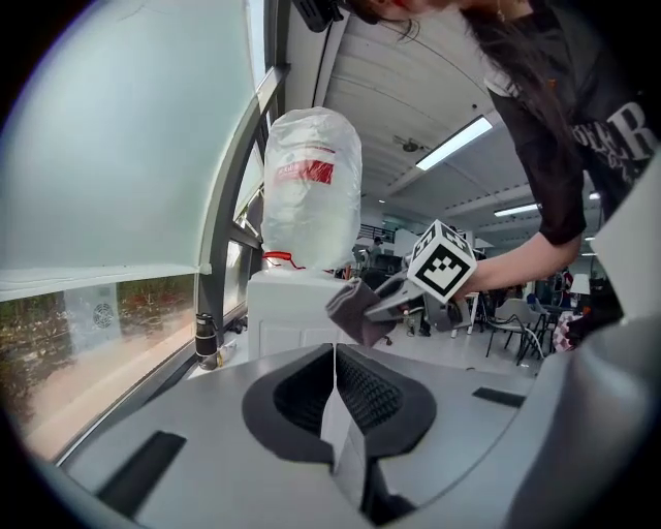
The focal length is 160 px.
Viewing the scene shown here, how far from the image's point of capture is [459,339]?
6.333 feet

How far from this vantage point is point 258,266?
5.262 feet

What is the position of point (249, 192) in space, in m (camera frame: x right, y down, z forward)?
(-0.822, -0.719, 1.349)

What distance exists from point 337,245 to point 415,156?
110.78 inches

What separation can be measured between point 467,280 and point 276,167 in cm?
47.5

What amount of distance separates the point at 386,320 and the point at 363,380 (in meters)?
0.20

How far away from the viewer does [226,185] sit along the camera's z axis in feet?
2.24

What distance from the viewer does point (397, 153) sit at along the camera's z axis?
7.000 feet

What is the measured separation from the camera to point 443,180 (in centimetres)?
245.2

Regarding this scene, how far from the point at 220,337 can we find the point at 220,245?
0.50m

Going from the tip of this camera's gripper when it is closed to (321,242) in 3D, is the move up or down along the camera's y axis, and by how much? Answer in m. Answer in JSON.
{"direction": "up", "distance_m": 0.108}

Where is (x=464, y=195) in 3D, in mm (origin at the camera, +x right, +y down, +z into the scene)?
(2956, -1577, 2733)

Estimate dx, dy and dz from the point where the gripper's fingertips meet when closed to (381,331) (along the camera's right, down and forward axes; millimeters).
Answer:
(80, 65, 153)

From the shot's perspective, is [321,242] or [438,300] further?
[321,242]

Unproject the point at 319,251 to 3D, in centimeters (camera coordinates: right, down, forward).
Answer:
(-3.2, -3.3, 36.8)

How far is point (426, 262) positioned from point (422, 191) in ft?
12.48

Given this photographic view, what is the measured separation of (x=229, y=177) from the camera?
27.03 inches

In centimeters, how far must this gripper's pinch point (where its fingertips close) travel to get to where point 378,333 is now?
18.3

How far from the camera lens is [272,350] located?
283 mm

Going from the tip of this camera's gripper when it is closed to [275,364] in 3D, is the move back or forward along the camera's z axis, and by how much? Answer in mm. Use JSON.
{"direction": "back", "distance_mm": 38}

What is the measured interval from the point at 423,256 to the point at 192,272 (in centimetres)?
88.3

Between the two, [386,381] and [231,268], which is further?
[231,268]

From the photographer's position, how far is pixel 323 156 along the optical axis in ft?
1.09

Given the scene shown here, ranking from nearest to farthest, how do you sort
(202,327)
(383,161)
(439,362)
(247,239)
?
(202,327) < (247,239) < (439,362) < (383,161)

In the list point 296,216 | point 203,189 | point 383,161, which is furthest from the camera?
point 383,161

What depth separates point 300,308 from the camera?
0.30 meters

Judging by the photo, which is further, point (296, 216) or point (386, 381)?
point (296, 216)
